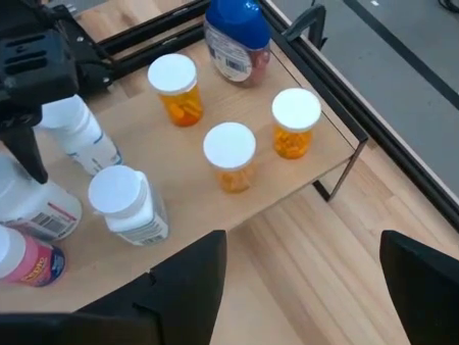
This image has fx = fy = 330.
In the pointing direction, the distance still to close between the jaws and the blue bottle located at [236, 37] is 25.7 centimeters.
Lining my fingers up with the blue bottle located at [236, 37] takes a sideways move of 5.0 centimeters to the left.
